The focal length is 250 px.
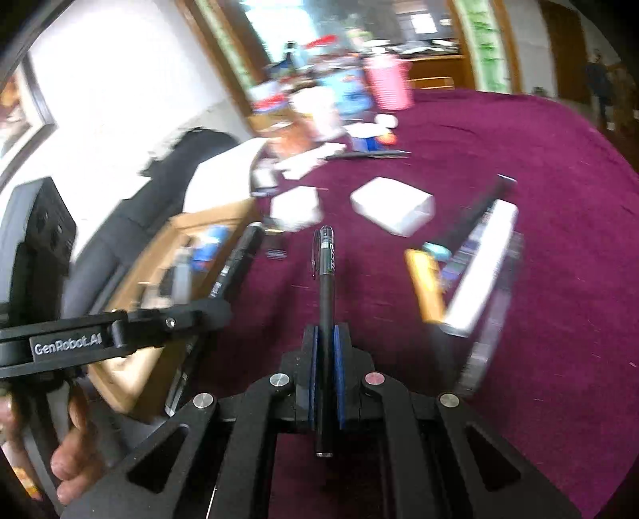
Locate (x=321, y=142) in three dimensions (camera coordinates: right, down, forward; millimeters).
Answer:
(1, -258, 454)

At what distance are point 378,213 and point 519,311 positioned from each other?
14.9cm

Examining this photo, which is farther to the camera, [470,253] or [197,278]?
[197,278]

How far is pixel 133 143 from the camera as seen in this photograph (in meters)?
1.006

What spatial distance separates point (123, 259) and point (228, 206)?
958mm

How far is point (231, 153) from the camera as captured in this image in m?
0.411

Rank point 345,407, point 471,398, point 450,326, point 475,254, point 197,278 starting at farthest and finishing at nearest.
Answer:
1. point 197,278
2. point 475,254
3. point 450,326
4. point 471,398
5. point 345,407

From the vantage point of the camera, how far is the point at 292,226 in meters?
0.280

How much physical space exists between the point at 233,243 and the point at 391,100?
0.479 meters

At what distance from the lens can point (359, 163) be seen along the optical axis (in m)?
0.339

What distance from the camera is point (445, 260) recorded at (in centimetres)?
17.7

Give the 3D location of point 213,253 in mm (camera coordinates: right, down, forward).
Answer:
(-116, -17, 246)

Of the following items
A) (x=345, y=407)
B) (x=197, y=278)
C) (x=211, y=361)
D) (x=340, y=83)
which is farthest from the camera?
(x=340, y=83)

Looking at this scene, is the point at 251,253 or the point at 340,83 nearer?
the point at 251,253

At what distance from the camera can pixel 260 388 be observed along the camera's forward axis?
0.238ft

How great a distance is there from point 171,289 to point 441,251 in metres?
0.296

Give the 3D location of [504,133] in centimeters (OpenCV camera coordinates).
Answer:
(30.7, -22.8, 27.7)

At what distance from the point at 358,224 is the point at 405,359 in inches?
5.80

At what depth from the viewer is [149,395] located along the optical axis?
6.13 inches

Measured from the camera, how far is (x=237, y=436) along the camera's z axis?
5.2cm

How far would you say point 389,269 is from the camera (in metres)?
0.198

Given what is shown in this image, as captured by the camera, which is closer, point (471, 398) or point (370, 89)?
point (471, 398)

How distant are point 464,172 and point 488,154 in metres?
0.071
